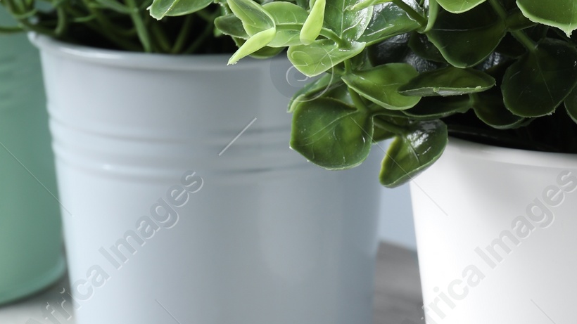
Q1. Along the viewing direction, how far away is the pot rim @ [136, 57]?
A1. Looking through the camera, the pot rim @ [136, 57] is about 0.711 m away.

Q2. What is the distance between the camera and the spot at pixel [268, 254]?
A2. From the lens, the spot at pixel [268, 254] is about 0.727 m away.

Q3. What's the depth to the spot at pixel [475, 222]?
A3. The spot at pixel [475, 222] sits 0.634 m from the camera.

